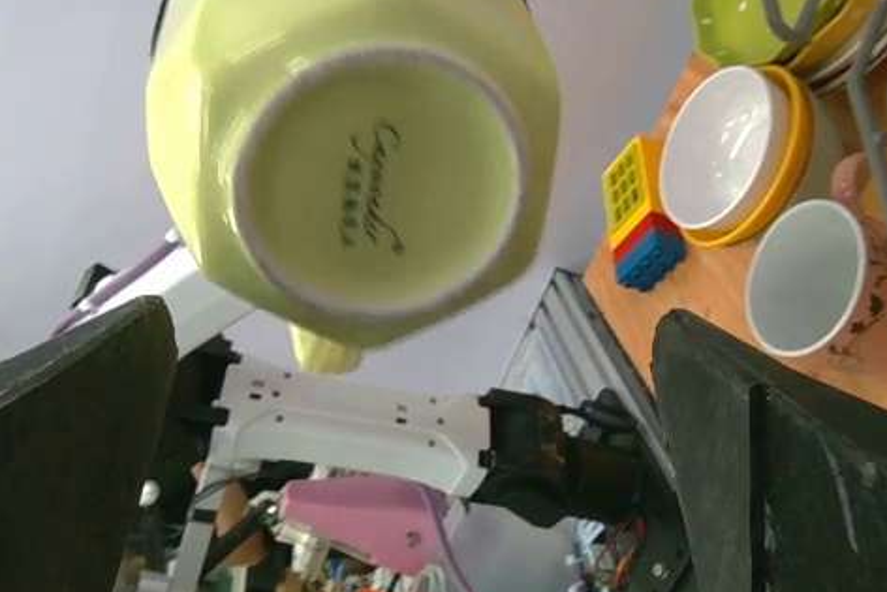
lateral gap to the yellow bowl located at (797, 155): right: 21.4 centimeters
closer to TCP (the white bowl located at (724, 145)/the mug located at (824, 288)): the mug
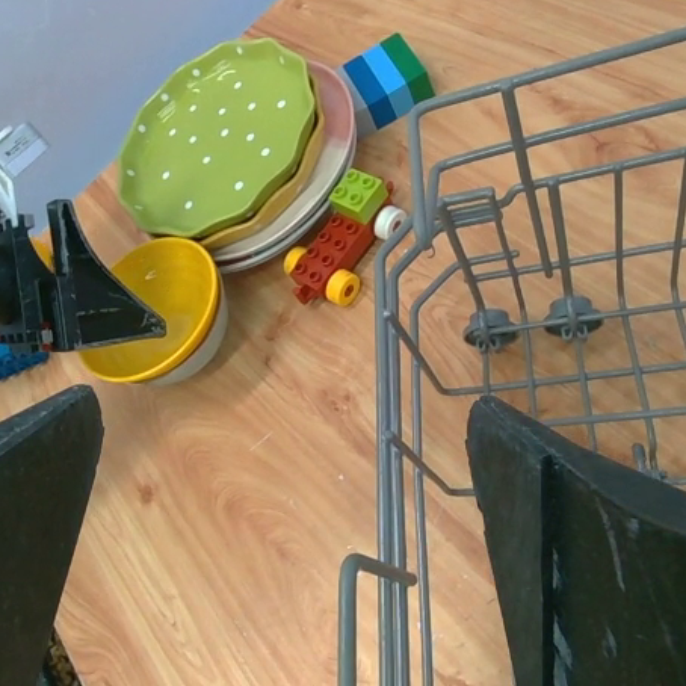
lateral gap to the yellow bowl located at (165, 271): left: 10.8 centimeters
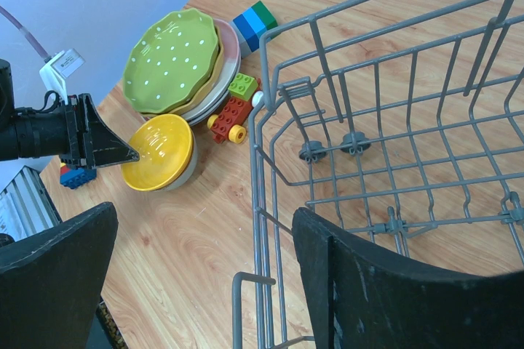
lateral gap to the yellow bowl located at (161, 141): left: 7.7 centimeters
